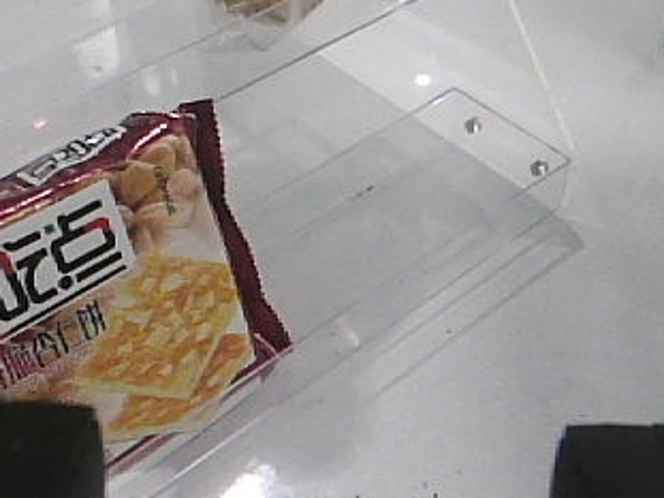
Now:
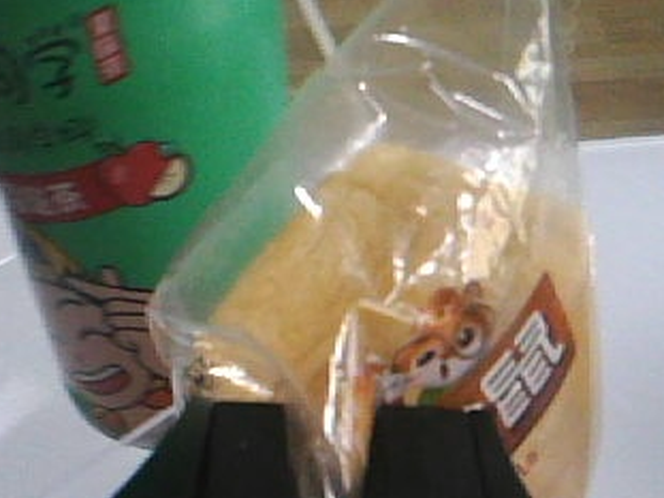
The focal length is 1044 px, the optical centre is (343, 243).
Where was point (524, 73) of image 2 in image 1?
out of view
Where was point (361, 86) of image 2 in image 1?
out of view
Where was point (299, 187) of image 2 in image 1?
out of view
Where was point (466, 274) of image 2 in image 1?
out of view
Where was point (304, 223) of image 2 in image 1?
out of view
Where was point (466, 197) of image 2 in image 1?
out of view
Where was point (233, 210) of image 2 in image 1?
out of view
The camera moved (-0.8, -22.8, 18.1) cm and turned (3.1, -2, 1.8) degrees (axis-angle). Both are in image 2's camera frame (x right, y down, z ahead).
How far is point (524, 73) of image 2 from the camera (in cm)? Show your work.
In image 1: out of view, so can't triangulate
Depth ~ 17.6 cm
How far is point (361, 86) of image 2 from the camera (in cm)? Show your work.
In image 1: out of view, so can't triangulate
Depth ~ 18.0 cm
